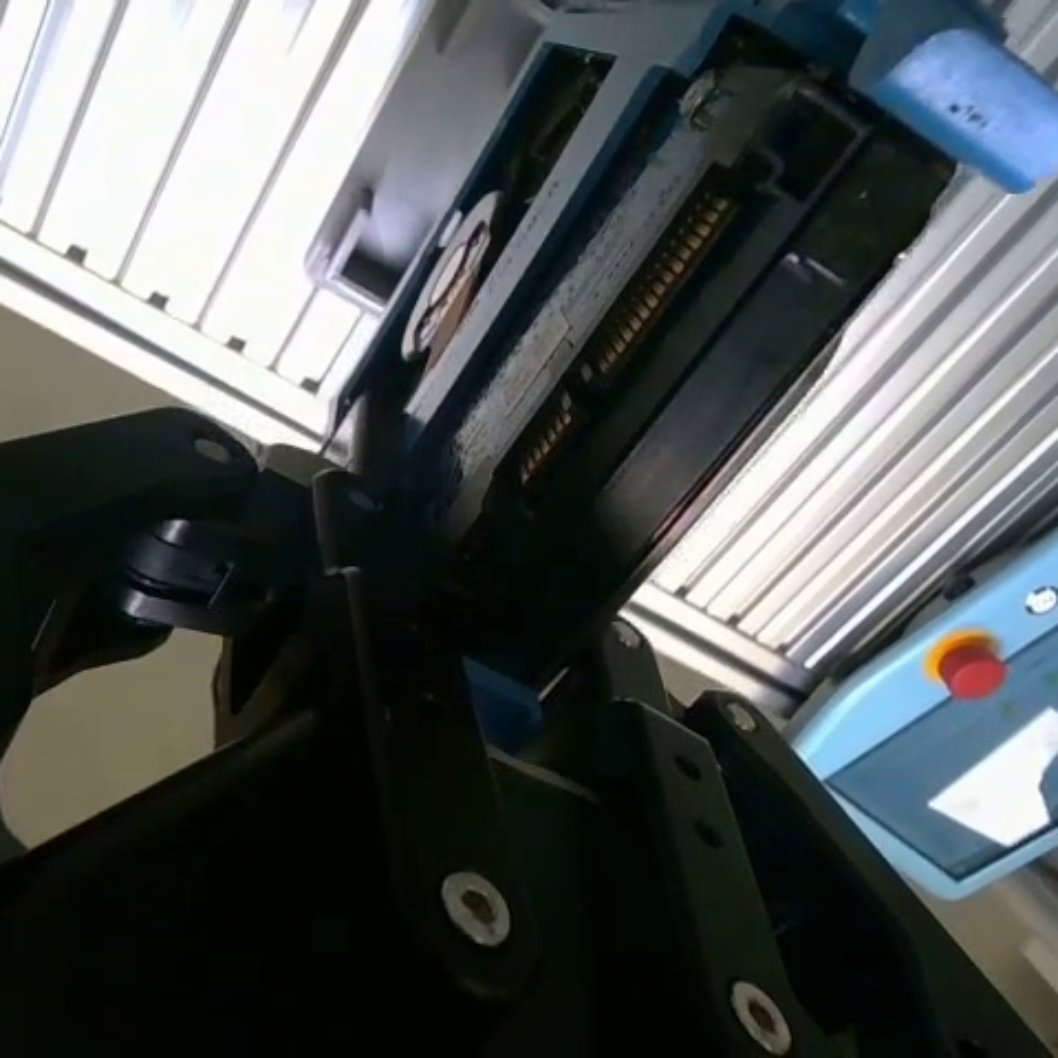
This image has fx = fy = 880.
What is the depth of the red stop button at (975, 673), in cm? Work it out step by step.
Actual span ≈ 2.9 cm
Edge pixels: (953, 648), (992, 693)
Span in pixels = √((992 - 953)² + (693 - 648)²) = 60 px
Depth = focal length × actual span / span in pixels = 880 × 2.9 / 60 = 42.5 cm
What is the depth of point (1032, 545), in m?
0.441
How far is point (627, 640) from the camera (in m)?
0.128
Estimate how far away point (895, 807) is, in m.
0.534
